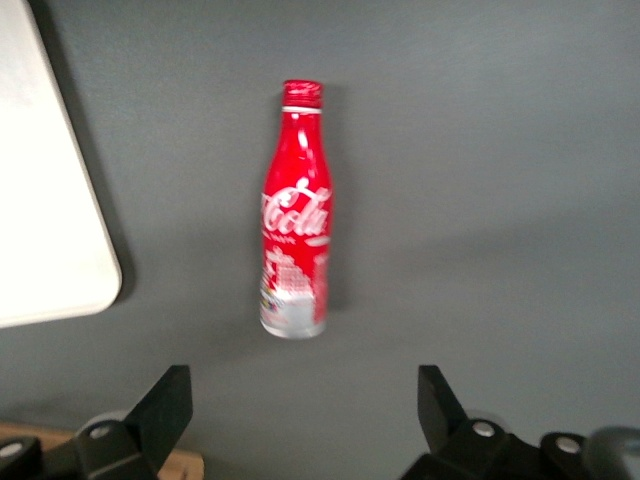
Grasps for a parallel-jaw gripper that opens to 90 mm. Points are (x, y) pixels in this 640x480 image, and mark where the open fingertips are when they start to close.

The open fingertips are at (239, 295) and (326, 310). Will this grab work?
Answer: No

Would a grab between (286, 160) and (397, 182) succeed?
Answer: No

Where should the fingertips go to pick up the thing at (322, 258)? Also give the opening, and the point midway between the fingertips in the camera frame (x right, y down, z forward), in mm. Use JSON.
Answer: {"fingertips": [[251, 208], [345, 214]], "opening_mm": 71, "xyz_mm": [-20, -22, 291]}

